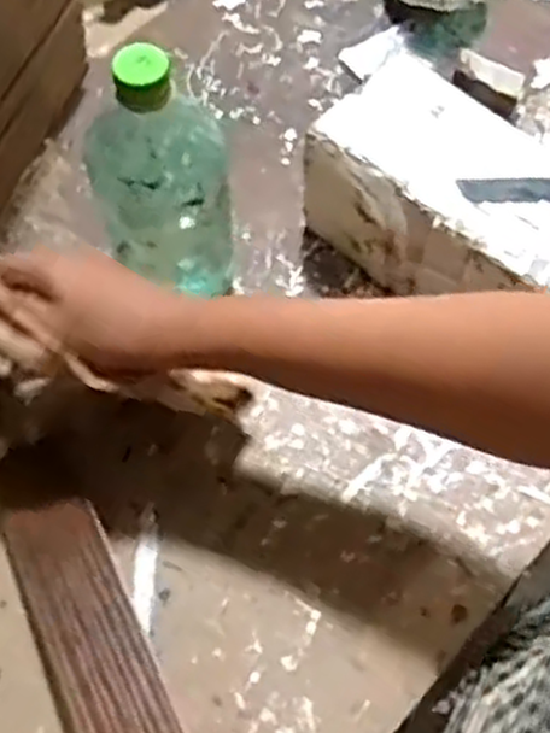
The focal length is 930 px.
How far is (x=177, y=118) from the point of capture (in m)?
0.55

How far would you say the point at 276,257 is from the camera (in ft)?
2.23

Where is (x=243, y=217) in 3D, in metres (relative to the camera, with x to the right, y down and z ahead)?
(-0.023, -0.110, 0.694)

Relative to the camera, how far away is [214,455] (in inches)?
23.92

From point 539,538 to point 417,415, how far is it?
173 millimetres

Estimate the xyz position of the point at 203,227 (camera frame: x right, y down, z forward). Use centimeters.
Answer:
(-4.3, -8.4, 56.9)

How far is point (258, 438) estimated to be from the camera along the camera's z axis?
0.61m

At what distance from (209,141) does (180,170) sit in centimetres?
2.4

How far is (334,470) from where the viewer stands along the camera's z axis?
60.2 centimetres

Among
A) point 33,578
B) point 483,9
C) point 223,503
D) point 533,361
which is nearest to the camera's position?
point 533,361

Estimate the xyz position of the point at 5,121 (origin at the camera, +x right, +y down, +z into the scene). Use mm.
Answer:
(-190, -173, 672)

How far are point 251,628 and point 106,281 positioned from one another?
22.0 cm

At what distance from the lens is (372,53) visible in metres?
0.78

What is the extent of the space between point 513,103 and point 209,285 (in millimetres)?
297

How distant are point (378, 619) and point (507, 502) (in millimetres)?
113

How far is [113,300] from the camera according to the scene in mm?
505

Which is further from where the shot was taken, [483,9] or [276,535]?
[483,9]

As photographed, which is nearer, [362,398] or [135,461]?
[362,398]

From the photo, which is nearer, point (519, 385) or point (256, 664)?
point (519, 385)

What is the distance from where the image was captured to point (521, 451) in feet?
1.45

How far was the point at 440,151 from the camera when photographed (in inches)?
23.14

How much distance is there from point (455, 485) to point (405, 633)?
10.1cm

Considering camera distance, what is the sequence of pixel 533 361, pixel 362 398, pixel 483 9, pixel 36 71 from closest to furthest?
pixel 533 361, pixel 362 398, pixel 36 71, pixel 483 9
